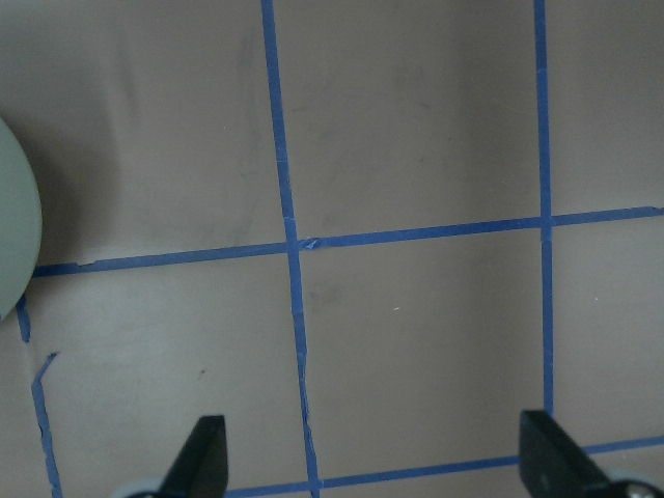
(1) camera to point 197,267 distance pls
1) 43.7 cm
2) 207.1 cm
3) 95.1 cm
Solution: 1
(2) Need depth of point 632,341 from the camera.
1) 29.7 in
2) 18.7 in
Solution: 2
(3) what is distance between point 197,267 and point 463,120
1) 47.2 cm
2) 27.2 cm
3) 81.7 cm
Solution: 2
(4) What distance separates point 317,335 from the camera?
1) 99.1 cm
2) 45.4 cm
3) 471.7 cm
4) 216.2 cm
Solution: 2
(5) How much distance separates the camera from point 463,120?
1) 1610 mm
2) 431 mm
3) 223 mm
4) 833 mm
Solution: 2
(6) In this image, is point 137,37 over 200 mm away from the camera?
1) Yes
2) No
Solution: 1
